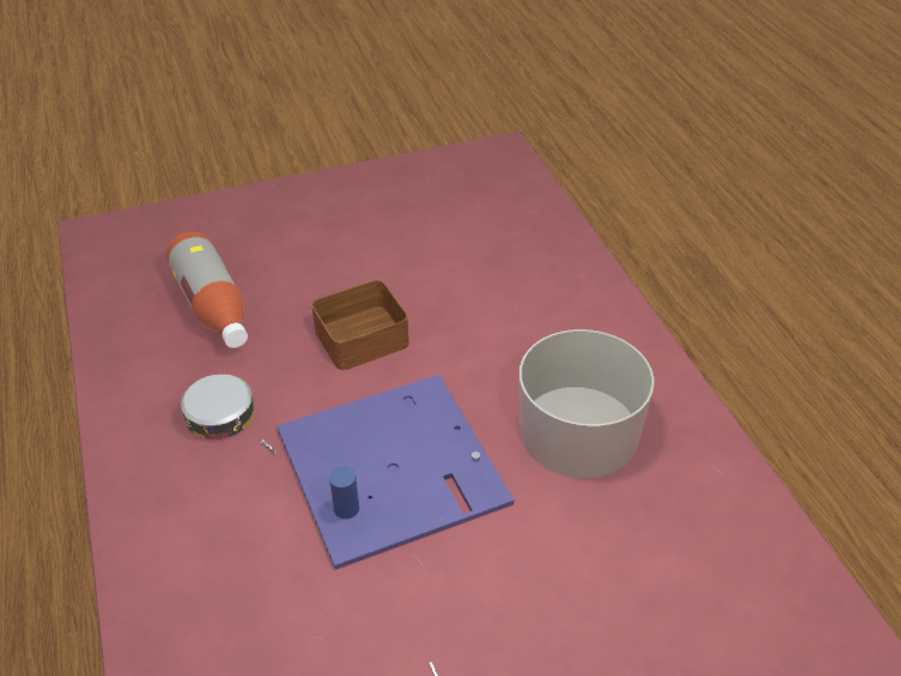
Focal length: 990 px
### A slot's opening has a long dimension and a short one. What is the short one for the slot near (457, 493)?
1.2 cm

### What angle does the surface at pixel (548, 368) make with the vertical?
3°

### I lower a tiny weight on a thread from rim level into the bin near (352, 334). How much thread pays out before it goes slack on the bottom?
4.8 cm

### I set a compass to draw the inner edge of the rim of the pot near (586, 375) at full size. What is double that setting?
14.9 cm

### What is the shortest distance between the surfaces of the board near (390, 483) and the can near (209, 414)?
3.5 cm

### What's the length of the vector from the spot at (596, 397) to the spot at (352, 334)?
33.7 cm

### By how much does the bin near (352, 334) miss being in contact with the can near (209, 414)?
11.8 cm

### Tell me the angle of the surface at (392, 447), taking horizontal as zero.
0°

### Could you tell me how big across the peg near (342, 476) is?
2.9 cm

